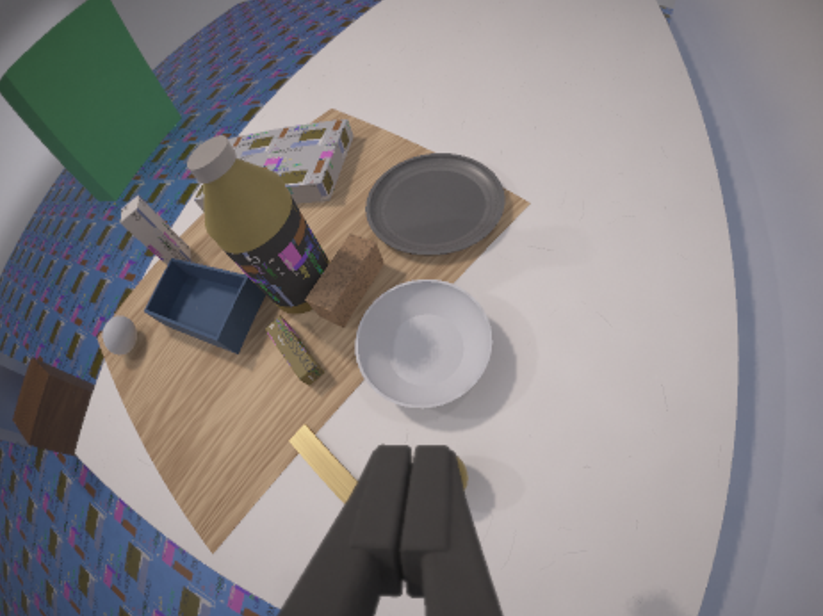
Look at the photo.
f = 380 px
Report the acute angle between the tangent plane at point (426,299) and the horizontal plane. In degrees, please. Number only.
40
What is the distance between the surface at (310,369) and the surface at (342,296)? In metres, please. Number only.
0.06
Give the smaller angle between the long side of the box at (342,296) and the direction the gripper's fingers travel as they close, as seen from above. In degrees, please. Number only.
64
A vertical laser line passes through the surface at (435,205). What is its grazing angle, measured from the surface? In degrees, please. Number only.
90
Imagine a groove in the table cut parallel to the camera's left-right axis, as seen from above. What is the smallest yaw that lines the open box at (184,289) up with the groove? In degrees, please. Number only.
19
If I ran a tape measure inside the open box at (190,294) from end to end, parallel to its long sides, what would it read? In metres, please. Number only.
0.11
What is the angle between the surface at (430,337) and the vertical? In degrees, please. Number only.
90
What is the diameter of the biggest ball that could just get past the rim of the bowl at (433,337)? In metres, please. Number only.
0.10
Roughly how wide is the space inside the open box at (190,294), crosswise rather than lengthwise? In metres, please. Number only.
0.06
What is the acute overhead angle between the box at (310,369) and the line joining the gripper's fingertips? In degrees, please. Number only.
48
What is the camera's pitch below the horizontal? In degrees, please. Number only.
62
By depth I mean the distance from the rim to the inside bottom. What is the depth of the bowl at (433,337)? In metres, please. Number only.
0.02
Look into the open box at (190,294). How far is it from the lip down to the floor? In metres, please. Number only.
0.03
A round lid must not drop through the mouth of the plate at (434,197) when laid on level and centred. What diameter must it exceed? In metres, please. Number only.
0.13
